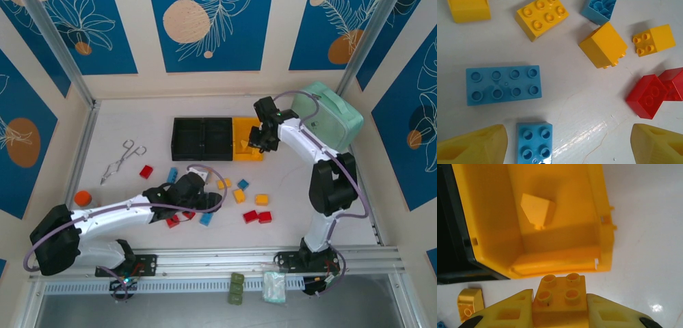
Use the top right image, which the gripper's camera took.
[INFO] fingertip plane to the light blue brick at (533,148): 0.04 meters
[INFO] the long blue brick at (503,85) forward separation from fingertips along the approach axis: 0.06 meters
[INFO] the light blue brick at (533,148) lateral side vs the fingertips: left
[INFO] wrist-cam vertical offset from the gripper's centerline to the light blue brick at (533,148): down 0.06 meters
